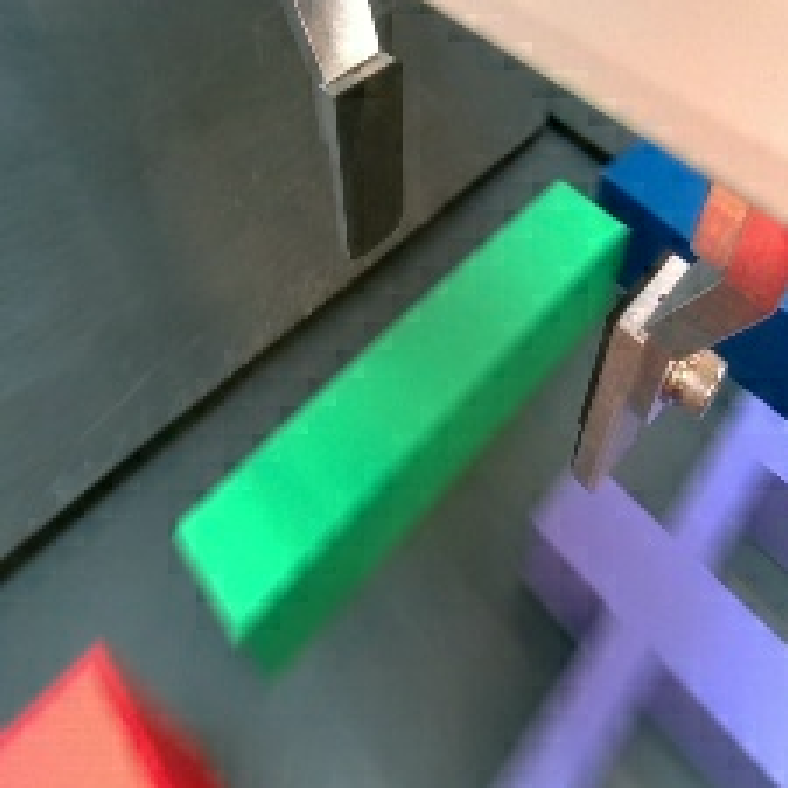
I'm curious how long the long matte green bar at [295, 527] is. about 0.198 meters
